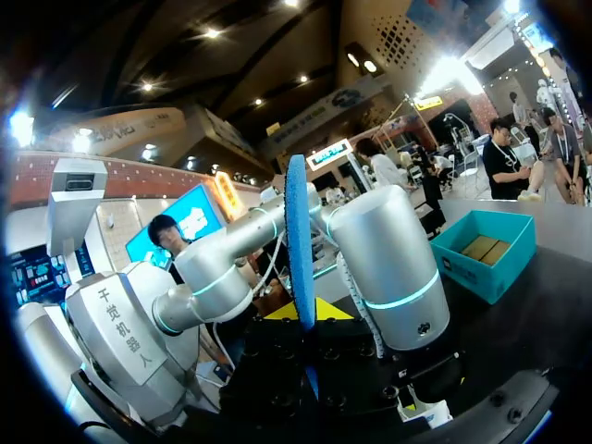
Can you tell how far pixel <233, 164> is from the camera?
17.5 ft
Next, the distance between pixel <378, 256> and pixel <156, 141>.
14.2 ft
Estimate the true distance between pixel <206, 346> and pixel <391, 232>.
6.9 ft
